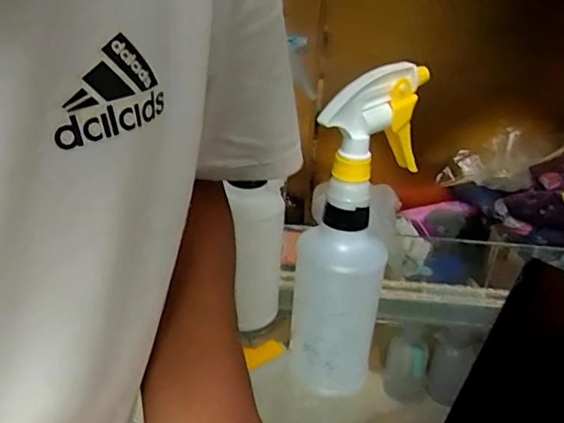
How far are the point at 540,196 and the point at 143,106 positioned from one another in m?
1.787

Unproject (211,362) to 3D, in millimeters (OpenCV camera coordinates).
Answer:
(-41, 87, 292)

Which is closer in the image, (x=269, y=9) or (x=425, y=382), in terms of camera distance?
(x=269, y=9)

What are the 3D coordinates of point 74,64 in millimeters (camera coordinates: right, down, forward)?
(-76, -54, 182)

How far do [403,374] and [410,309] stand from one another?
3.569 feet

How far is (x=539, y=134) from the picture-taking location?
1920mm

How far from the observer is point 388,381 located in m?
1.679

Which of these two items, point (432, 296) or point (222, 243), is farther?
point (432, 296)

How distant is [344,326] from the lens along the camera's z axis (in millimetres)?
456

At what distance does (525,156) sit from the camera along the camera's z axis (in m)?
1.866

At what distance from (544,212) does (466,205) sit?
1.077 feet

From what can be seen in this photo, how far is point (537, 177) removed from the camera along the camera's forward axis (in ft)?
5.802

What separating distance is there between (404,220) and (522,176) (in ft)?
1.434

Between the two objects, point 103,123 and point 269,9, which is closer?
point 103,123

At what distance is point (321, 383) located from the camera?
0.512 meters

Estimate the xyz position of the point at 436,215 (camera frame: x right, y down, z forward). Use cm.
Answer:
(63.0, 1.7, 209.2)

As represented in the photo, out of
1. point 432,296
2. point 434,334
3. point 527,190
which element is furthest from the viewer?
point 527,190

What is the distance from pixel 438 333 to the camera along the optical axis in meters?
1.571

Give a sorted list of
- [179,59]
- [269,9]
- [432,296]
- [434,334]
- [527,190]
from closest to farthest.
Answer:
[179,59] < [269,9] < [432,296] < [434,334] < [527,190]

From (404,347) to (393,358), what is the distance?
8.2 cm

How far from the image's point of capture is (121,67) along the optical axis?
194mm

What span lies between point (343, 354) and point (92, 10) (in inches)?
15.05

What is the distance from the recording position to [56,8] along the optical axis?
0.172 m
